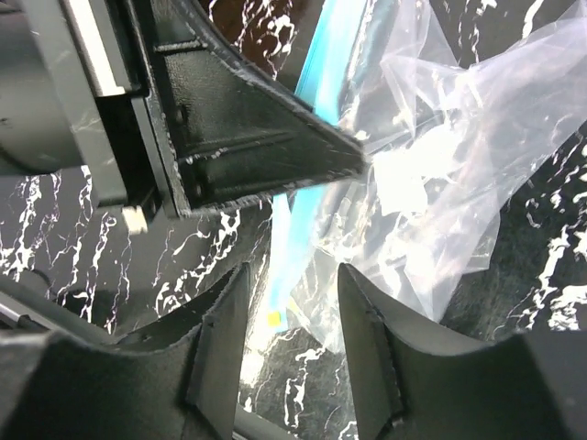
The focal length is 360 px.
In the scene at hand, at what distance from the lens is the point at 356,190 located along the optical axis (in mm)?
319

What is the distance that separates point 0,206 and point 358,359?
58.7 cm

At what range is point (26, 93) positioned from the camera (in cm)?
12.0

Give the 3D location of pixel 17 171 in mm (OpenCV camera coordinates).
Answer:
(-111, -21, 141)

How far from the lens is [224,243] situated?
37.5cm

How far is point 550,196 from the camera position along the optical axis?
28.1cm

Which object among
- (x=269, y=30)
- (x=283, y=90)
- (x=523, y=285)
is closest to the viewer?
(x=283, y=90)

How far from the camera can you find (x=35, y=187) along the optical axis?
477mm

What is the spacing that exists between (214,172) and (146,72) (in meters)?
0.05

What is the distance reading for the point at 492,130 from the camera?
0.965 feet

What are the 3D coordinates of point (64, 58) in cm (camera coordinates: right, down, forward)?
(-7.0, -5.0, 10.7)

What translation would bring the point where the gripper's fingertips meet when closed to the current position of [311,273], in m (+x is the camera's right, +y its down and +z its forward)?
(0.015, 0.025, 0.176)

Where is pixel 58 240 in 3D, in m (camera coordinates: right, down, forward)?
(-0.306, 0.021, 0.456)

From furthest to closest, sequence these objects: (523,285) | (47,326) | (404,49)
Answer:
(47,326) → (404,49) → (523,285)

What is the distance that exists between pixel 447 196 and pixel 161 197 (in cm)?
23.9

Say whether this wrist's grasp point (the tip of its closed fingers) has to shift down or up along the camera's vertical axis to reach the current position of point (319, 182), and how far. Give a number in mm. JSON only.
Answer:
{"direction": "up", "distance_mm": 38}

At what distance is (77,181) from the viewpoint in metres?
0.45

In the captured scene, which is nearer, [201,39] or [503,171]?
[201,39]

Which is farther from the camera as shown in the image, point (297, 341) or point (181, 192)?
point (297, 341)

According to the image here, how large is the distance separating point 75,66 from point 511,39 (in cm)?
33.0

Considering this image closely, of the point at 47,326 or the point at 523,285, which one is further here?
the point at 47,326

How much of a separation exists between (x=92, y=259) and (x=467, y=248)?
415 millimetres

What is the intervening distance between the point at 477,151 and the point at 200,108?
243 millimetres

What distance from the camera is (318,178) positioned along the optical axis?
6.43 inches

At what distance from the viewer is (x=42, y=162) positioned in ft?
0.45

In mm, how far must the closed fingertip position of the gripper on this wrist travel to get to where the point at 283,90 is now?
75

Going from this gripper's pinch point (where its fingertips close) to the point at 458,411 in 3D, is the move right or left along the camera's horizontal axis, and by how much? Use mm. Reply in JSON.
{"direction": "right", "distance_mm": 24}
